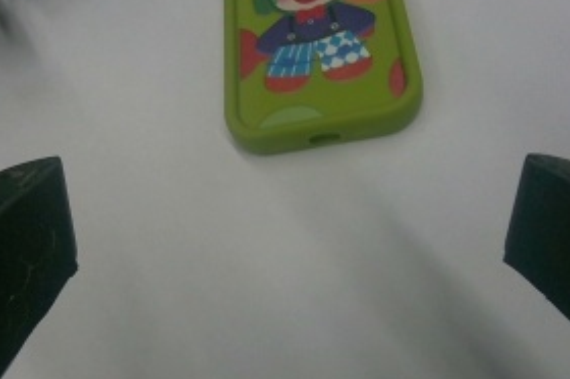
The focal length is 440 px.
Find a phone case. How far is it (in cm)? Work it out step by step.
Position in the image: (322, 70)
Endpoints: (226, 44), (414, 44)
Apparent size = 414 - 226 = 188 px
Real size ≈ 7.6 cm
Distance from the camera = focal length · real size / apparent size = 440 · 7.6 / 188 = 17.8 cm
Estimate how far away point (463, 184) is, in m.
0.150
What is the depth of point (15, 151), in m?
0.222
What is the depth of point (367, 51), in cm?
17.0
